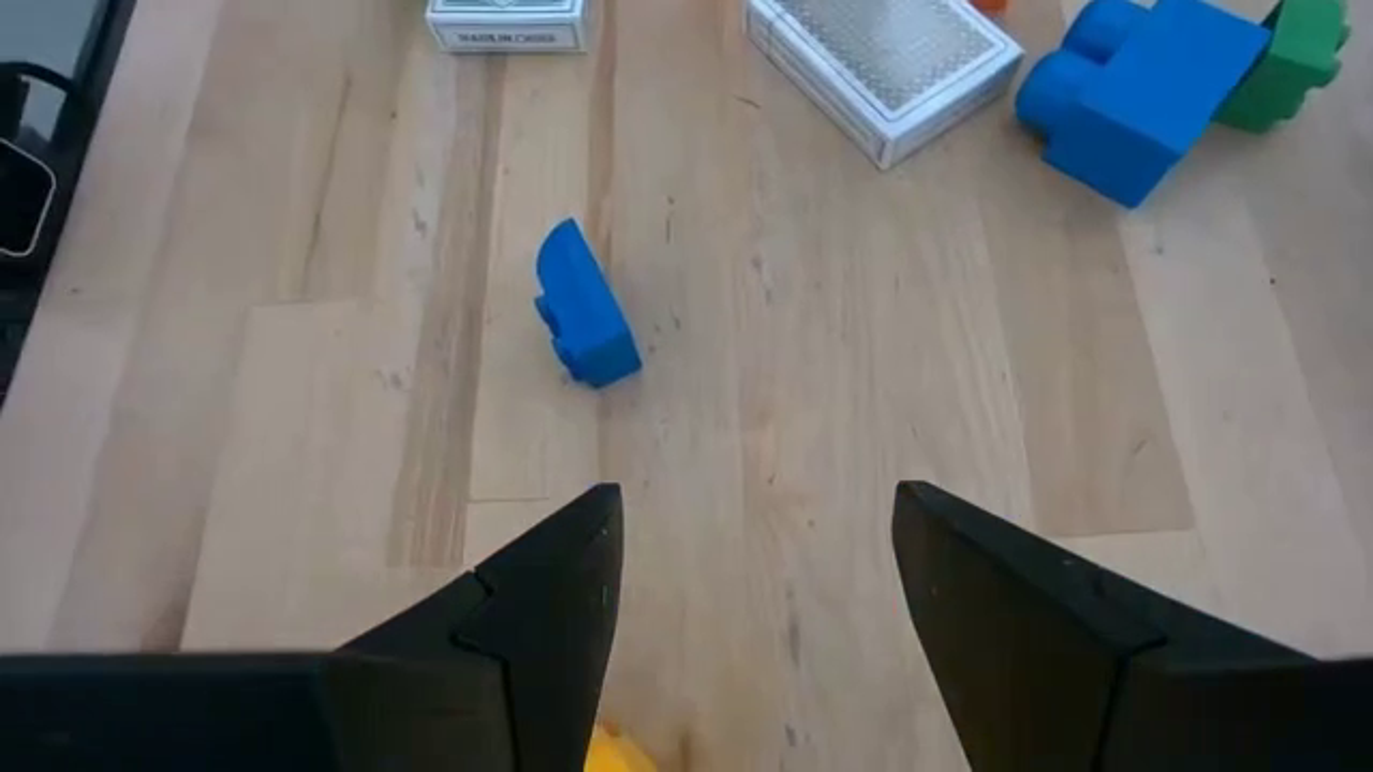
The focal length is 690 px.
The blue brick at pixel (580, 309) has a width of 2 centimeters.
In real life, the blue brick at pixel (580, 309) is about 5 centimeters long.
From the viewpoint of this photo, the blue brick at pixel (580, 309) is 22 centimeters away.
